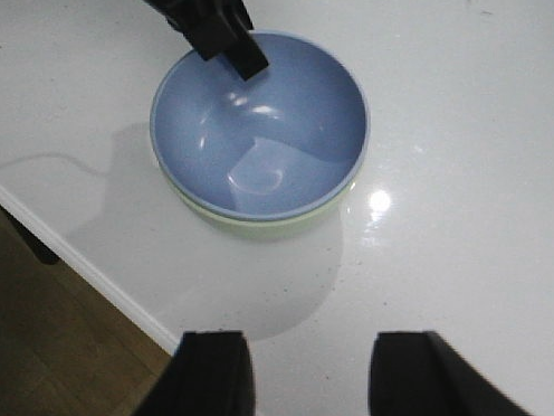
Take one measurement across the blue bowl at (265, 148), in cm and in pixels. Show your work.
True span ≈ 13.4 cm
Edge pixels: (158, 160), (362, 98)
Apparent span = √((362 - 158)² + (160 - 98)²) = 213 px
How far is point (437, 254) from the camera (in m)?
0.380
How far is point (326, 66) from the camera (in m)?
0.364
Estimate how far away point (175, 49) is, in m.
0.471
